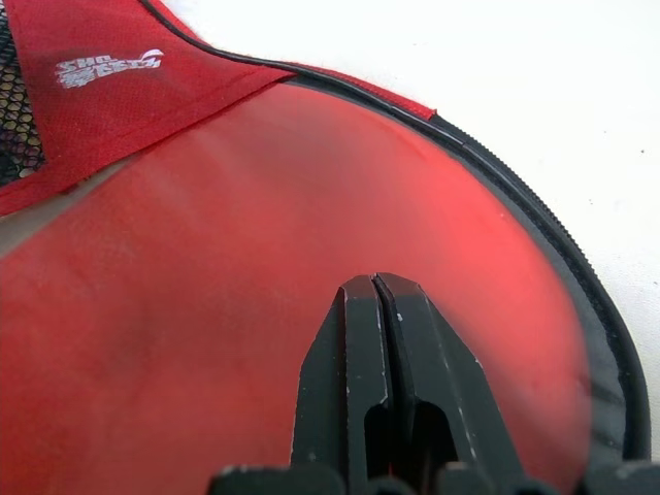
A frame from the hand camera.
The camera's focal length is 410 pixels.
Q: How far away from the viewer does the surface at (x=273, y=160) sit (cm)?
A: approximately 13.2 cm
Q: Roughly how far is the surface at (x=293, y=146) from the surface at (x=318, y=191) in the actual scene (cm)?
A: approximately 2.1 cm
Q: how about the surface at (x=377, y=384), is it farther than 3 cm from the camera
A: yes
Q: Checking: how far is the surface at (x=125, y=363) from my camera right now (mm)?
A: approximately 101 mm
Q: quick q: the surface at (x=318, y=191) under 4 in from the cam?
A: no
